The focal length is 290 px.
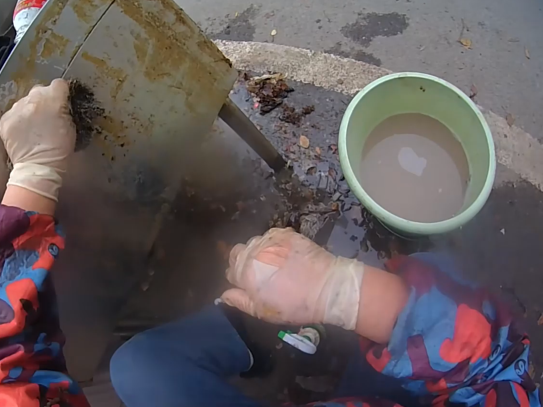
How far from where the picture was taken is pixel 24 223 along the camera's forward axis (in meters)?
0.197

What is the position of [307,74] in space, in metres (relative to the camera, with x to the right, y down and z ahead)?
(0.149, -0.462, 0.992)

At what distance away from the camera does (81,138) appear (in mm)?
310

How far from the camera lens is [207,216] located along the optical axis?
990 millimetres

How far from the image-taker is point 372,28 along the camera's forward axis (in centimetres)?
92.8

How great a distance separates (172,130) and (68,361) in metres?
0.479

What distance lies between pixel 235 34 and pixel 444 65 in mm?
906

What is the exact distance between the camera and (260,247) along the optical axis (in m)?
0.266

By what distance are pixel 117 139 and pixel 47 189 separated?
168mm

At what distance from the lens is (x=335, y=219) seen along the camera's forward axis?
0.826m

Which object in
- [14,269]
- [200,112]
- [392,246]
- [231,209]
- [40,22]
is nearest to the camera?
[14,269]

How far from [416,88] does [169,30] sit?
500 millimetres

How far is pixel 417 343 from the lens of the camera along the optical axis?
210 millimetres

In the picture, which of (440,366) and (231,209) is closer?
(440,366)

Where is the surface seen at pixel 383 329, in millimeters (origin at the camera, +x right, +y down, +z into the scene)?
(100, 102, 220)

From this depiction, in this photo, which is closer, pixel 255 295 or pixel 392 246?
pixel 255 295

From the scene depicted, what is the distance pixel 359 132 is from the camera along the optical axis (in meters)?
0.596

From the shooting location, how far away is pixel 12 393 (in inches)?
4.84

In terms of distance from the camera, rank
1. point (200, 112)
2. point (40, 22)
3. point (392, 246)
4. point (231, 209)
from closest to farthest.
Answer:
point (40, 22) → point (200, 112) → point (392, 246) → point (231, 209)

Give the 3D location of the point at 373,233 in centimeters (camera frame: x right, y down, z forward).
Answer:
(28.5, 7.5, 78.0)

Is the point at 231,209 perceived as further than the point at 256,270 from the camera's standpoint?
Yes

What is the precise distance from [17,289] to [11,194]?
102 millimetres

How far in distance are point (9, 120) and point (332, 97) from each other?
2.990ft
